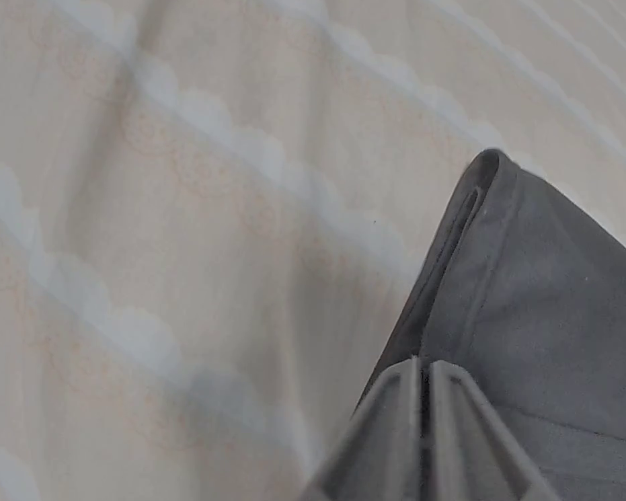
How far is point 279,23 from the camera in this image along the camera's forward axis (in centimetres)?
14.6

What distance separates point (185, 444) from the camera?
109 mm

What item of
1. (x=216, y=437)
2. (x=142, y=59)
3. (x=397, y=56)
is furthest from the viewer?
(x=397, y=56)

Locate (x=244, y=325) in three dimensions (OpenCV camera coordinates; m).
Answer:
(-0.023, 0.025, 0.120)

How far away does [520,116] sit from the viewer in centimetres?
15.8

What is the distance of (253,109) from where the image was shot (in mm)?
135

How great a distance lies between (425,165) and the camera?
0.142 m

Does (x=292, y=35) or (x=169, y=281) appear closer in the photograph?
(x=169, y=281)

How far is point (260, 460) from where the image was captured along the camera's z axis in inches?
4.36

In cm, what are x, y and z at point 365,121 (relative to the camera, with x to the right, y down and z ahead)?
(2.1, -5.5, 14.2)

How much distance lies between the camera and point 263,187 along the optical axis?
0.426 feet

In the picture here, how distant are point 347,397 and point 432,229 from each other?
0.072 meters

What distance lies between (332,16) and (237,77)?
0.061 metres

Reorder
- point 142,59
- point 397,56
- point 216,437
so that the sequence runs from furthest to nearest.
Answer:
point 397,56
point 142,59
point 216,437

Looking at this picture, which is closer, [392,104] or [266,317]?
[266,317]

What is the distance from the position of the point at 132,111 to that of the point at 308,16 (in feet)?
0.300

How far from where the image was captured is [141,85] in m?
0.130

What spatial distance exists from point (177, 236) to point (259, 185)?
0.034 metres

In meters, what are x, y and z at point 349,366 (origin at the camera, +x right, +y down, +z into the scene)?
(0.011, 0.040, 0.121)

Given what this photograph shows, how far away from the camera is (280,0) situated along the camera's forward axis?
14.9cm

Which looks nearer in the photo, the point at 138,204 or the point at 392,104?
the point at 138,204

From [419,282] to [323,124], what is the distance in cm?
7.4

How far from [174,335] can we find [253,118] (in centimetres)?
8.4
